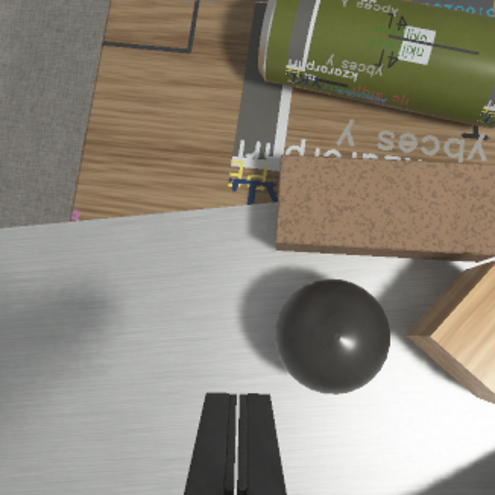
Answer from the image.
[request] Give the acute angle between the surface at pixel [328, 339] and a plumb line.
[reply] 82°.
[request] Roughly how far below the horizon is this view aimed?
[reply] 80°.
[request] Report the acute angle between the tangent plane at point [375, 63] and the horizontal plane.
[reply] 41°.
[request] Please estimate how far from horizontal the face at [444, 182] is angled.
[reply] 0°.
